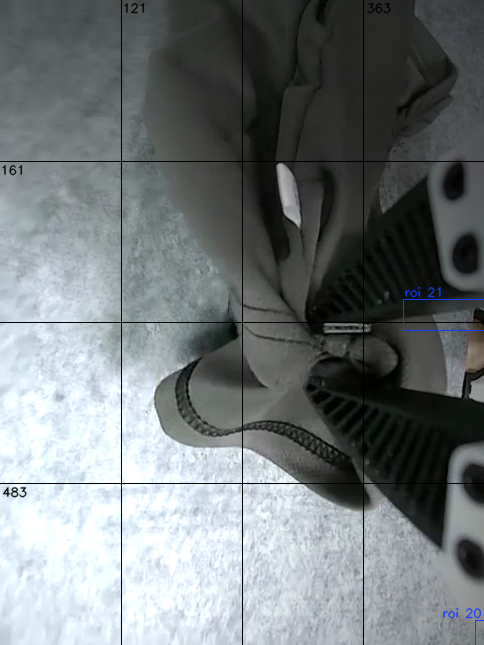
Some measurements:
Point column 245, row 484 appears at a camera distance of 21.8 centimetres.
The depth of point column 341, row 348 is 12.3 centimetres.
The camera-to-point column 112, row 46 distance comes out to 19.1 centimetres.
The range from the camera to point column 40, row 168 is 18.1 centimetres.
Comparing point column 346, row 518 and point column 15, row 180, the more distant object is point column 346, row 518.
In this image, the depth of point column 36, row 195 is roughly 18.0 centimetres.
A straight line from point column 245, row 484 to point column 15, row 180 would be 16.4 centimetres long.
